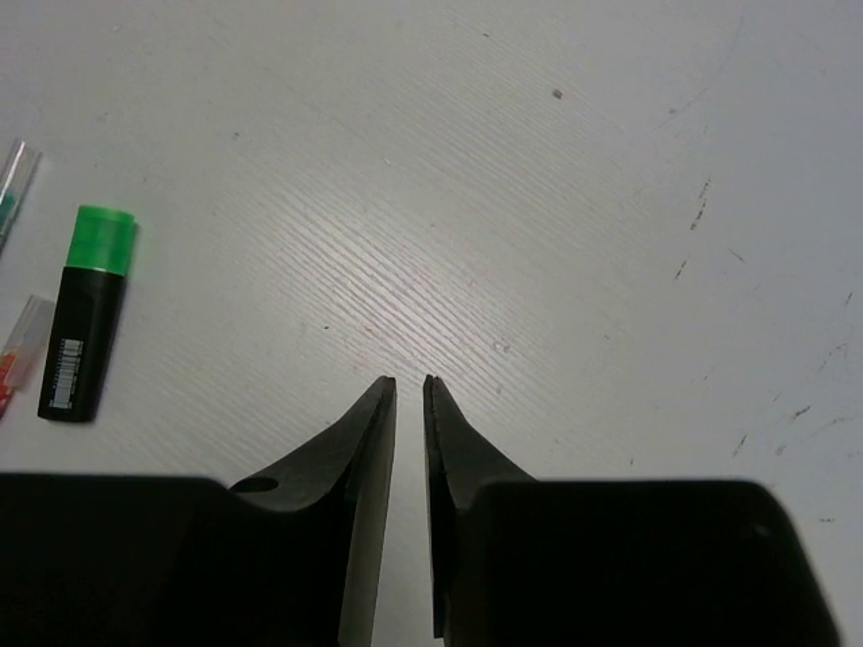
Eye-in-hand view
Query: How far ahead along the tool axis is the green highlighter at pixel (103,239) from the TCP in meters?
Result: 0.114 m.
Query: Does reaching the green highlighter at pixel (103,239) mean moving the hand left or right?
Result: Left.
